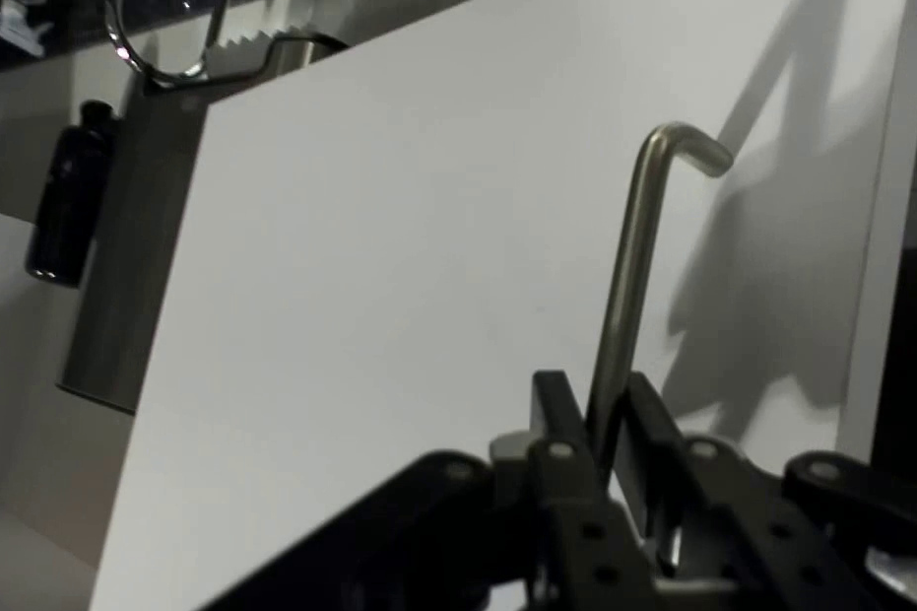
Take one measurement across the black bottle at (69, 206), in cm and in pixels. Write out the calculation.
Actual size ≈ 31.0 cm
Opposite edges: (50, 281), (97, 100)
Size in the image = √((97 - 50)² + (281 - 100)²) = 187 px
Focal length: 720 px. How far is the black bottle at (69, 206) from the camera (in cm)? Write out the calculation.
Depth = focal length · actual size / size in the image = 720 · 31.0 / 187 = 119.4 cm
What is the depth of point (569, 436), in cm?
13.3
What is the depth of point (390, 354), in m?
0.312
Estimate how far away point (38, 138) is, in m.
1.516
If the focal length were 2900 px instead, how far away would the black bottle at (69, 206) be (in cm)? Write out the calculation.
Depth = focal length · actual size / size in the image = 2900 · 31.0 / 187 = 480.7 cm
